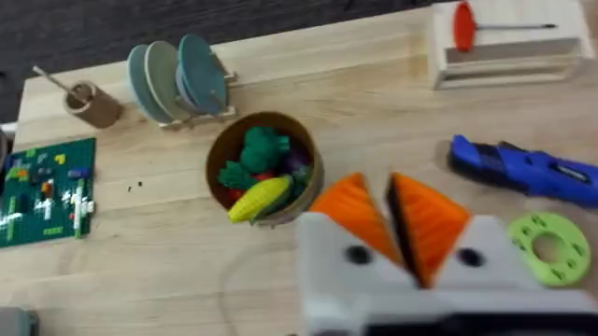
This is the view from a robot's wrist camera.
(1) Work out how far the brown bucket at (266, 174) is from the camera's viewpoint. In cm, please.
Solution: 43.4 cm
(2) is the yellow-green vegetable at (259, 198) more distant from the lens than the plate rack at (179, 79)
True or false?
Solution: false
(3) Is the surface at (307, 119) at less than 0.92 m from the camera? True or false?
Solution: true
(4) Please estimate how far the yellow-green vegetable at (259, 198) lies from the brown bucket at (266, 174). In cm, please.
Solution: 6.2 cm
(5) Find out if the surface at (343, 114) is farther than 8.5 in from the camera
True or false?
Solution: true
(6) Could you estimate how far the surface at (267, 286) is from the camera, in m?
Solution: 0.459 m
